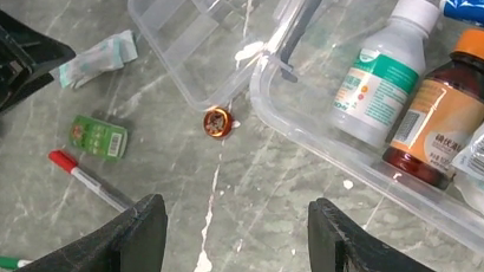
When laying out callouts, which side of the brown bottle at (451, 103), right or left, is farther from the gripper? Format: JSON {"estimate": "right"}
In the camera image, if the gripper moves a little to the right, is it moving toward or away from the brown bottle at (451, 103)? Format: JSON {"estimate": "toward"}
